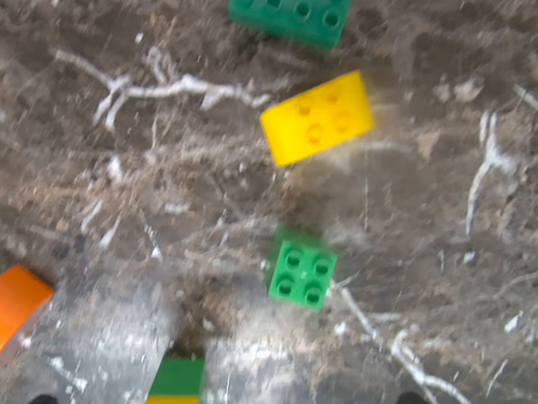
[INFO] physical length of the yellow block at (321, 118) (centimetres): 6
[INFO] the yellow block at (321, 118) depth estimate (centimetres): 19
